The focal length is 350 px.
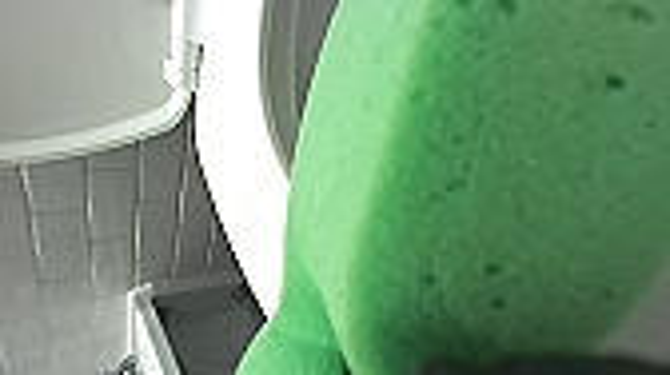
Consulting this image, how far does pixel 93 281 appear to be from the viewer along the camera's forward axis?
0.76 meters

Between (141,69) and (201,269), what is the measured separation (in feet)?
2.28

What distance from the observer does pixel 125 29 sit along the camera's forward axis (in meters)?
0.29

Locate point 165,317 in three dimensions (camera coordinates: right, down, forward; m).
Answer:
(-0.375, 0.296, 0.813)

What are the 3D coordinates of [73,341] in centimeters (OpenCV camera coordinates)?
(-59.6, 35.6, 81.8)

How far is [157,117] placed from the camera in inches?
12.06

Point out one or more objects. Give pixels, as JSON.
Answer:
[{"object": "bright green sponge", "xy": [480, 201]}]

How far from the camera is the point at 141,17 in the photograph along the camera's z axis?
0.947 ft

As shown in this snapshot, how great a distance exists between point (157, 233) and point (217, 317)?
249mm

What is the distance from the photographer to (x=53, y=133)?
0.29m

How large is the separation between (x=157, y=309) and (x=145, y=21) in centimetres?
71.0

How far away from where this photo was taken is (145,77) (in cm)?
30.1

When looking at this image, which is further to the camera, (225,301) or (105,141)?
(225,301)

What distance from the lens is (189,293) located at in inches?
33.21

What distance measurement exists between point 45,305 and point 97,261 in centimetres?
14.3

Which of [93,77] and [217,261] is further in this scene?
[217,261]

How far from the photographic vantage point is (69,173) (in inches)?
23.86

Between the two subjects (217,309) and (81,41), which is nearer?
(81,41)
